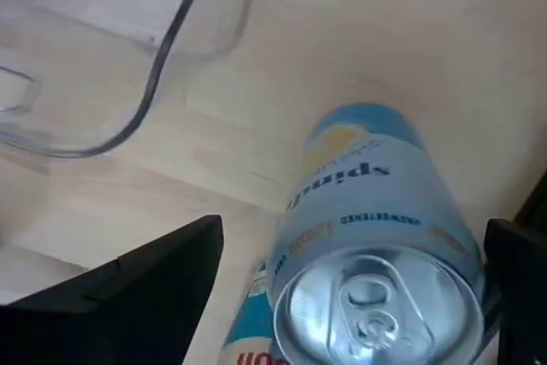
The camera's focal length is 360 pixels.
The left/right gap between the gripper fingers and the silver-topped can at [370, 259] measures 0.002 m right.
